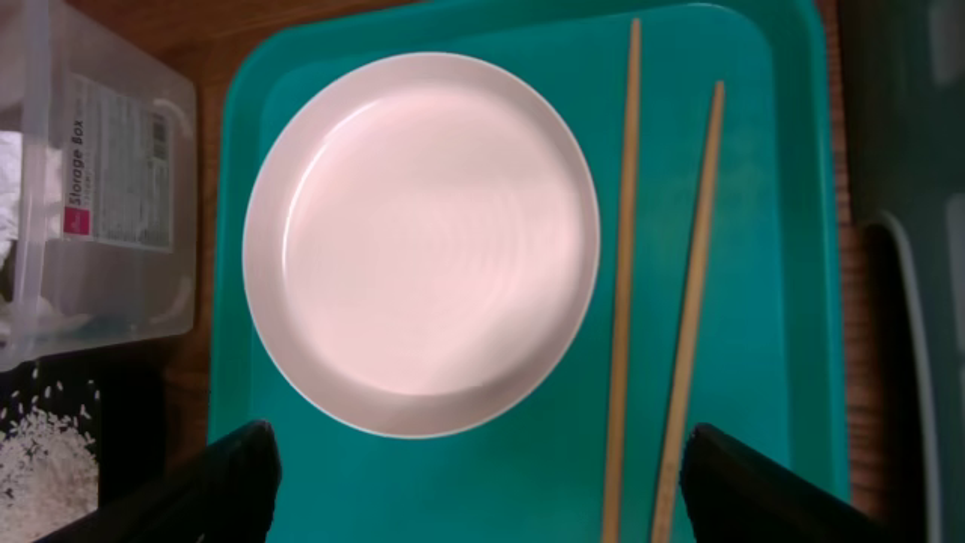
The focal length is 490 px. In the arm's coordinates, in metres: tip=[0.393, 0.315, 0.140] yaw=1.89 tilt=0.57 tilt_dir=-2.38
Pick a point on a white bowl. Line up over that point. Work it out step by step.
White bowl: pixel (424, 217)
Spot straight below the gripper: (554, 370)
Error right in the image ≈ -0.070 m
Error up in the image ≈ 0.075 m
Image right, in the arm's axes = (cos(yaw), sin(yaw)) = (cos(1.89), sin(1.89)) = (-0.314, 0.949)
Image up, in the arm's axes = (-sin(yaw), cos(yaw)) = (-0.949, -0.314)
Move = error right * image right + error up * image up = -0.070 * (-0.314, 0.949) + 0.075 * (-0.949, -0.314) = (-0.049, -0.090) m
Goal = tip + move = (0.393, 0.315) + (-0.049, -0.090) = (0.344, 0.225) m
Distance to move = sqrt((-0.049)^2 + (-0.090)^2) = 0.102 m
Lined up before the move (within 0.02 m)? 0.102 >= 0.02, so no
